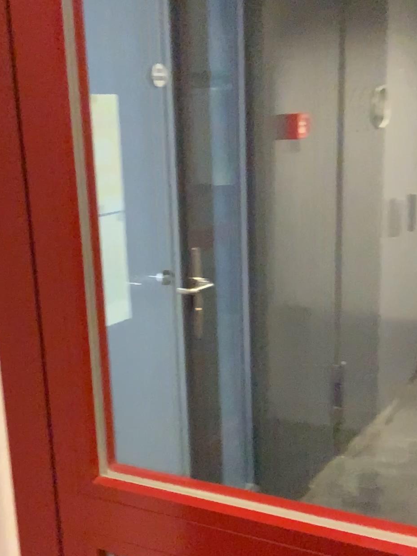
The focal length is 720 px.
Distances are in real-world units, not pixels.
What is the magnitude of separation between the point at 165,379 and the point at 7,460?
67cm

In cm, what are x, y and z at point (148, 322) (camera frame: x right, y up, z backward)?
(-12, -9, -144)

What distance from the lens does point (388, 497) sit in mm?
2921

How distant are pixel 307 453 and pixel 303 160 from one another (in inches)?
46.2

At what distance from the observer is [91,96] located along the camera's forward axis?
119 cm

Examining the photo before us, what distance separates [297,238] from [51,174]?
1980 millimetres

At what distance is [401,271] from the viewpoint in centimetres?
369

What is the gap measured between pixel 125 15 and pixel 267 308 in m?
1.57

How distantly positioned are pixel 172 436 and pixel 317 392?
130 cm

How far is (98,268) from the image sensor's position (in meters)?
0.86

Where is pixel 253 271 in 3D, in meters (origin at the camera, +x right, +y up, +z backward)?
(0.17, 0.02, -2.69)

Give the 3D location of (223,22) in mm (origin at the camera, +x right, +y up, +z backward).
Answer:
(44, 786, -2240)

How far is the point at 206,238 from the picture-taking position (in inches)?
87.7

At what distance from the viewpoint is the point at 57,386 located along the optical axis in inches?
33.7

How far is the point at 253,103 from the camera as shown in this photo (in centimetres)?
256

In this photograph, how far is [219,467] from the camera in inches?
99.5

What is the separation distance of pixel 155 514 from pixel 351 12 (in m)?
2.76

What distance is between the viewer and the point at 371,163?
3157 mm
